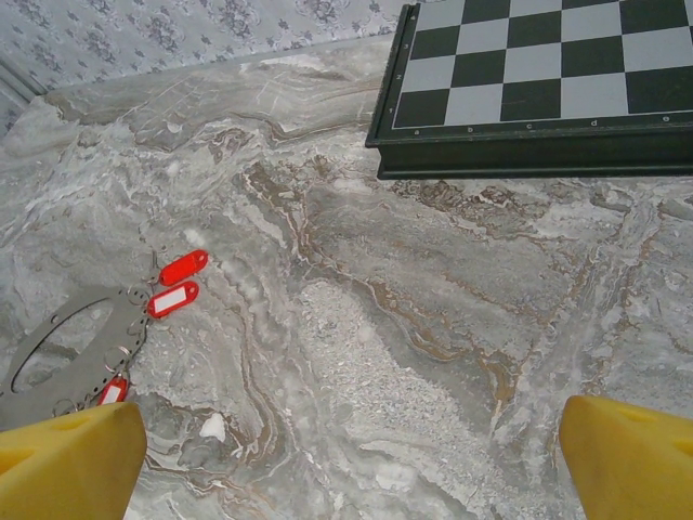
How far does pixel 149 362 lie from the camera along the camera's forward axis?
345 mm

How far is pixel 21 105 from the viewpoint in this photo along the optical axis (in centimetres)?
69.5

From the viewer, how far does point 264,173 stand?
0.41 metres

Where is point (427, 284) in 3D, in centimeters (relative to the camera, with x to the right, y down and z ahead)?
(5.7, 1.7, 30.3)

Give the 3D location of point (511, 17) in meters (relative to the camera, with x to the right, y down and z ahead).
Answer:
(0.138, -0.204, 0.352)

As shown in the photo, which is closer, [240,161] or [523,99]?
[523,99]

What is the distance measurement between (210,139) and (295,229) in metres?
0.18

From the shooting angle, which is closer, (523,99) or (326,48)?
(523,99)

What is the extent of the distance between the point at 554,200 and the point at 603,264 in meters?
0.06

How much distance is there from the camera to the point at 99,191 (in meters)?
0.49

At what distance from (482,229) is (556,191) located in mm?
60

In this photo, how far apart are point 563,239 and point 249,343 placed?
0.784ft

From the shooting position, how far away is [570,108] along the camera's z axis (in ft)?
0.95

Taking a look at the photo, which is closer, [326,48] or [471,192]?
[471,192]

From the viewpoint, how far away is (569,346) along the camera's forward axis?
0.25 meters

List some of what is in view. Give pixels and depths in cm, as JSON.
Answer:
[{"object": "keys", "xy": [174, 300], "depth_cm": 36.7}]

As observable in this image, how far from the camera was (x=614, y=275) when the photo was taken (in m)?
0.27

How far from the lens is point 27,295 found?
0.44 meters
